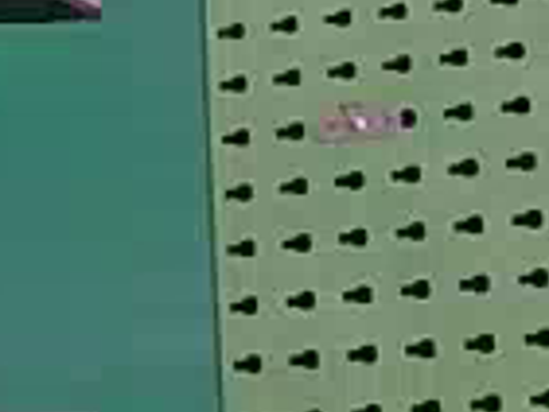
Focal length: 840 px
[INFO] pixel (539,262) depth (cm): 70.4
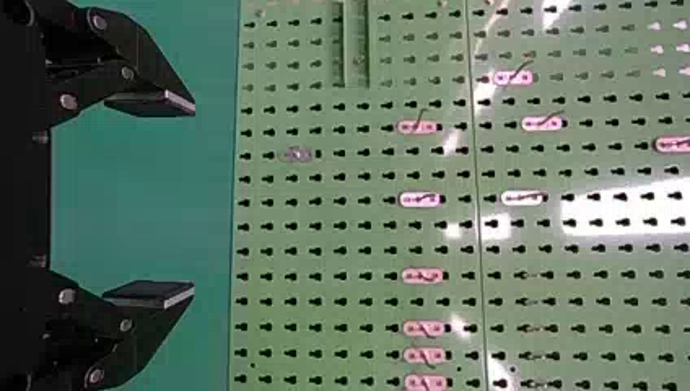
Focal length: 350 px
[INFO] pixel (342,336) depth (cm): 71.6
